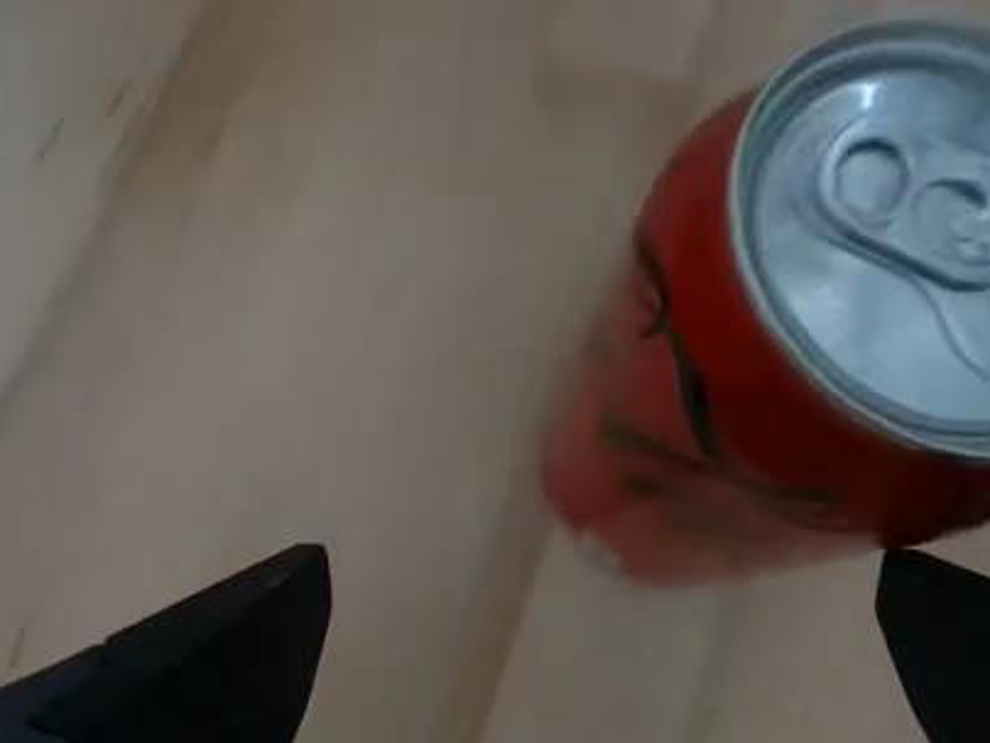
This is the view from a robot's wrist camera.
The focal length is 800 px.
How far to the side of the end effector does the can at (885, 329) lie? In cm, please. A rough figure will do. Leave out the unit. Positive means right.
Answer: 3
